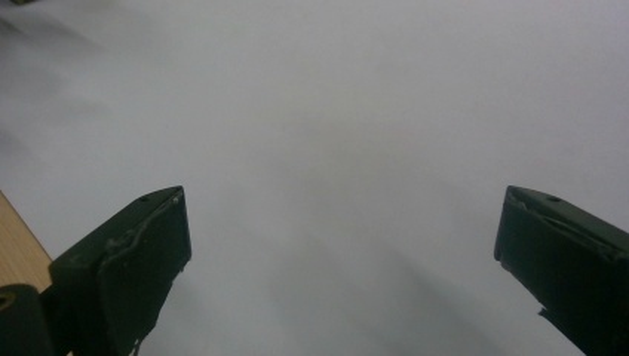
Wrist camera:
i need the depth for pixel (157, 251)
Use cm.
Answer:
7.3 cm
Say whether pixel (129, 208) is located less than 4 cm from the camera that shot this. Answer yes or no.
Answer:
No
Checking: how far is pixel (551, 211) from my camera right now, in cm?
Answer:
7.4 cm
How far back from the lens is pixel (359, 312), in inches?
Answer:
4.7 in
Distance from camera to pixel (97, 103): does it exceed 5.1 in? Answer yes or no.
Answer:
Yes
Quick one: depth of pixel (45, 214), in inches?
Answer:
5.7 in
